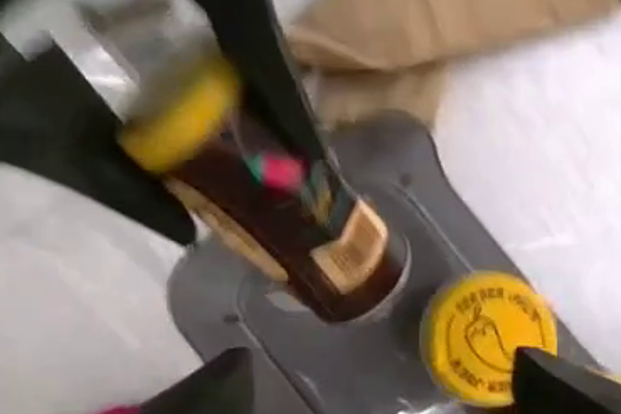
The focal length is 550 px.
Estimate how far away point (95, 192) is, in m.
0.16
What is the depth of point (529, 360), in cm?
9.7
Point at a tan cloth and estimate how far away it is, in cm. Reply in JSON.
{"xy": [398, 21], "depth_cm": 30.2}
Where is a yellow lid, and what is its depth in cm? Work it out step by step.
Pixel: (490, 317)
Opposite edges: (443, 385), (528, 285)
Apparent size = √((528 - 443)² + (385 - 285)²) = 131 px
True size ≈ 4.7 cm
Distance = focal length · true size / apparent size = 550 · 4.7 / 131 = 19.7 cm
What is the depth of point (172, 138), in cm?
14.8
